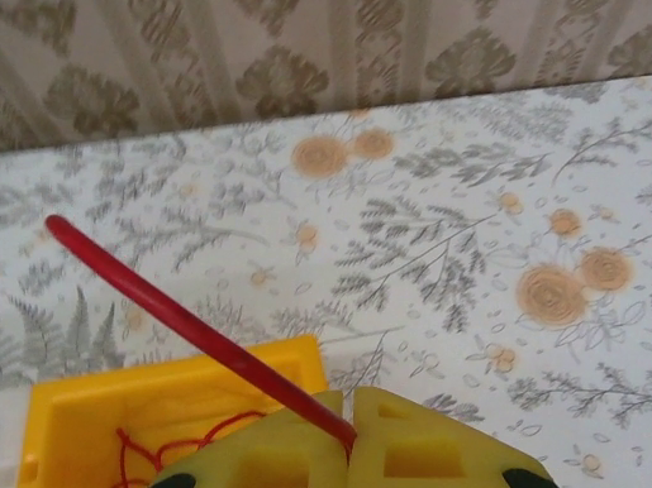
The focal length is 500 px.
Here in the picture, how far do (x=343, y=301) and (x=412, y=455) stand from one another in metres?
0.232

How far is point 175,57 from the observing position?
0.337 metres

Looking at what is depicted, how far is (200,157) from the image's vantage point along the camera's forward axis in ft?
1.196

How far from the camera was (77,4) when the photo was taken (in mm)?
298

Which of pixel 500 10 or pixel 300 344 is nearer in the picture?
pixel 300 344

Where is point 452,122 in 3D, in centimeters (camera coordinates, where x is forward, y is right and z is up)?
(36.9, 9.6, 9.3)

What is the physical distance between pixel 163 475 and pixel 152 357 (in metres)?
0.245

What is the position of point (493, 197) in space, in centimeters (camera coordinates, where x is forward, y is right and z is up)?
(33.4, 11.4, 3.2)

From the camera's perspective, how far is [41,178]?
1.191 ft

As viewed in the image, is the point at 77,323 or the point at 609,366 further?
the point at 77,323

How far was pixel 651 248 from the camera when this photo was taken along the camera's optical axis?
1.013 feet

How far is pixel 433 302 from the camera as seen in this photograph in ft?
0.982

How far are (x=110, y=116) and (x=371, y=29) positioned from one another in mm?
207

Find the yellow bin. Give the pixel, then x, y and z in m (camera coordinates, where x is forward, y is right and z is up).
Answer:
(71, 411), at (0.210, -0.106, -0.070)

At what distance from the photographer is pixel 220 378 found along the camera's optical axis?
212mm

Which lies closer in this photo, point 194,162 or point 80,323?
point 80,323

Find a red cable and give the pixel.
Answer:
[185, 323]

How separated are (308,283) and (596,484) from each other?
0.188m

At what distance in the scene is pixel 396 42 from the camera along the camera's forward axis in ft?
1.114
